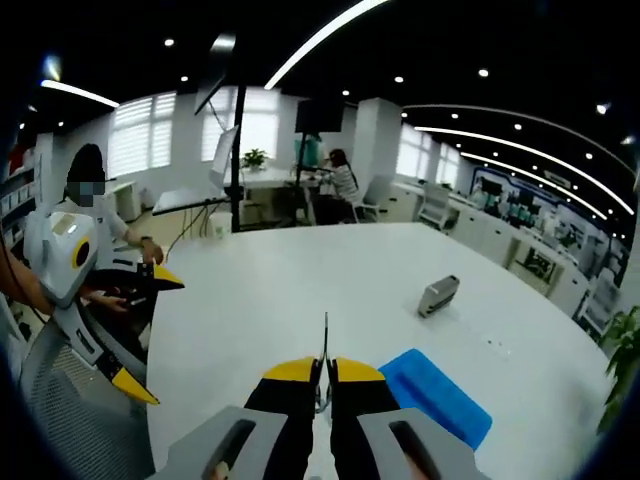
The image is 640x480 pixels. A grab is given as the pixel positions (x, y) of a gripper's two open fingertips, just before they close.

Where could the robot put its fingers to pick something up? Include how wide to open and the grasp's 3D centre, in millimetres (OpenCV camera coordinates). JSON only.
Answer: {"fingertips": [[420, 289], [444, 309]], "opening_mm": 74, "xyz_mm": [226, 89, 387]}

